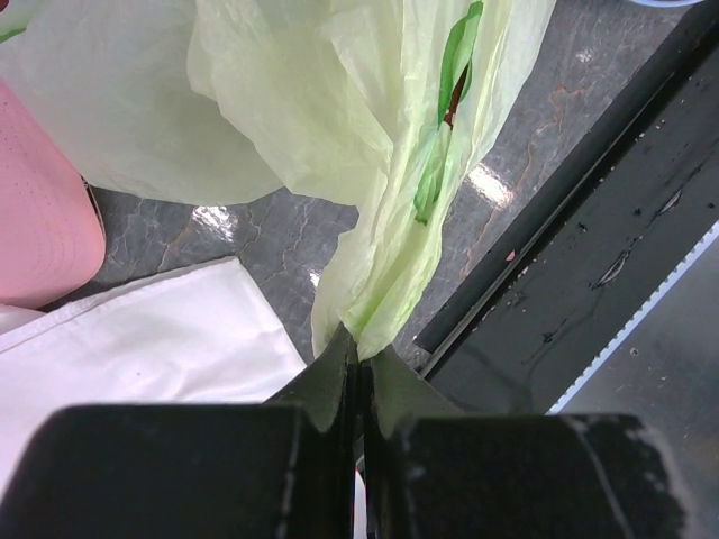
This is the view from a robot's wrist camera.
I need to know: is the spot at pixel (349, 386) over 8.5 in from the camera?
no
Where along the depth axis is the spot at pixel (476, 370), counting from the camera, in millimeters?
Somewhere near 360 mm.
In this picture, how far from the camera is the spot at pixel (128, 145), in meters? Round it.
The spot at pixel (128, 145) sits about 0.22 m away.
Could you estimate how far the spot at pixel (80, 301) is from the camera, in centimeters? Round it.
Maybe 26 cm.
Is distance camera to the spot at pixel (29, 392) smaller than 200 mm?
no
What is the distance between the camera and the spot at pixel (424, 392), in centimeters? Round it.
About 9 cm from the camera.
